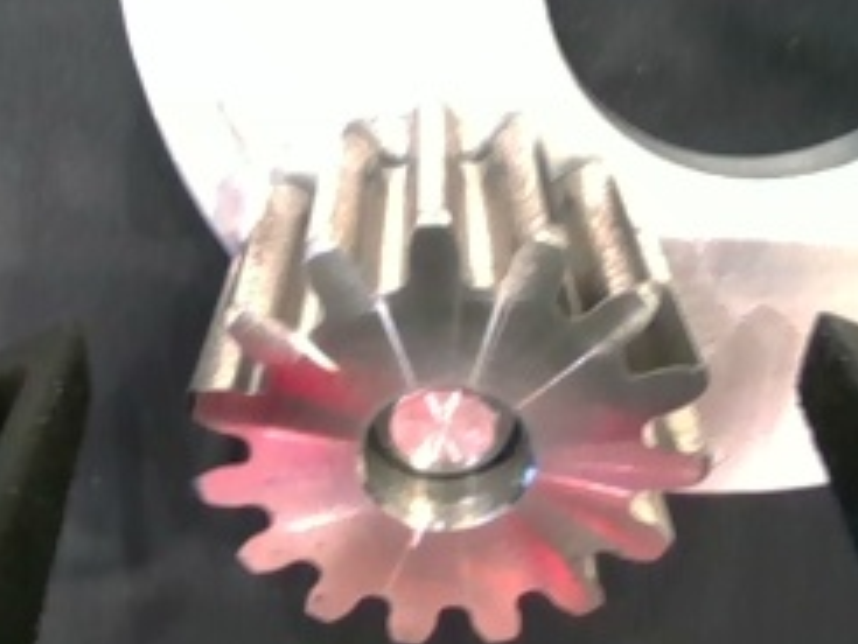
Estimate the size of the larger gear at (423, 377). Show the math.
Actual span ≈ 4.6 cm
Edges: (196, 387), (697, 367)
Apparent span = √((697 − 196)² + (387 − 367)²) = 501 px
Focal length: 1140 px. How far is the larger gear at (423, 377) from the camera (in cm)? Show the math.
Distance = focal length × actual span ÷ apparent span = 1140 × 4.6 ÷ 501 = 10.5 cm
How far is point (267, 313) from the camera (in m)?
0.105
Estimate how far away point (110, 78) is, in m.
0.132
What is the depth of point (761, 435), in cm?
14.3
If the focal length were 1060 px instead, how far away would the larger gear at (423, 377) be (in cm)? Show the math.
Distance = focal length × actual span ÷ apparent span = 1060 × 4.6 ÷ 501 = 9.7 cm
